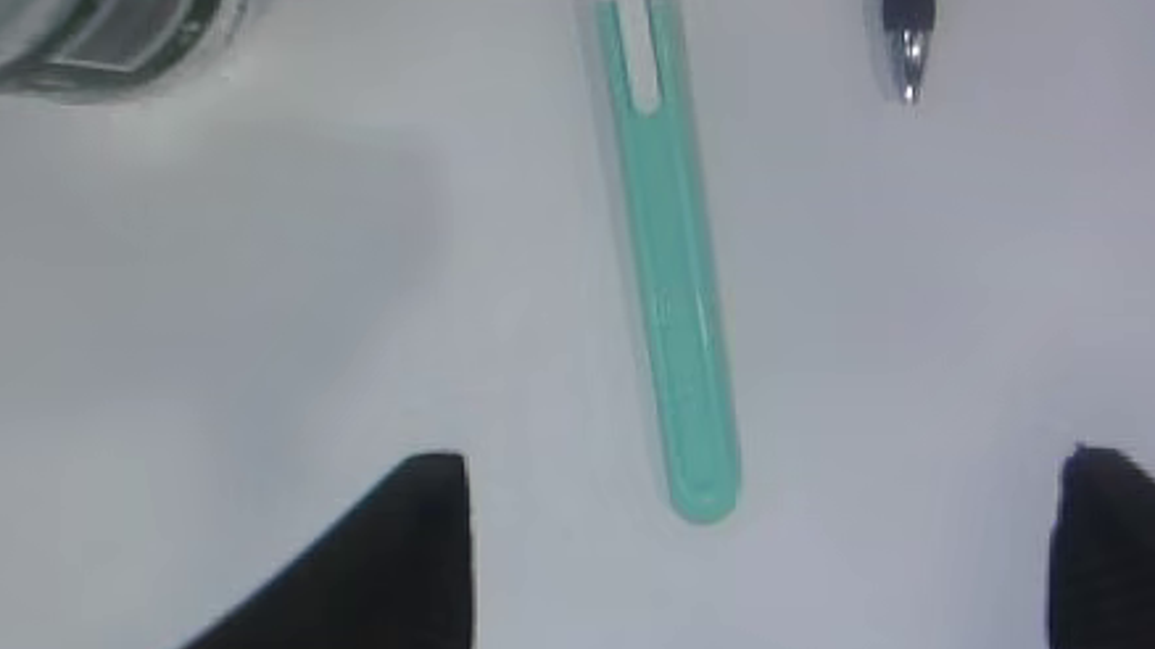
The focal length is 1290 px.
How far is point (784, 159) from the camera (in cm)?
28.3
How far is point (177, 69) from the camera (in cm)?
25.3
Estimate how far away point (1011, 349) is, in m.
0.28
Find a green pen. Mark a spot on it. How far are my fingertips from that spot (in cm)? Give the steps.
Where the fingertips would meet: pixel (760, 545), depth ≈ 12.0 cm
Green pen: pixel (639, 27), depth ≈ 28.0 cm
Forward = object depth − fingertip depth = 28.0 − 12.0 = 16.0 cm
Right of the fingertips ≈ -2.3 cm
Down from the fingertips ≈ -7.0 cm
Straight-line distance = √(forward² + right² + down²) = √(16.0² + (-2.3)² + (-7.0)²) = 17.6 cm
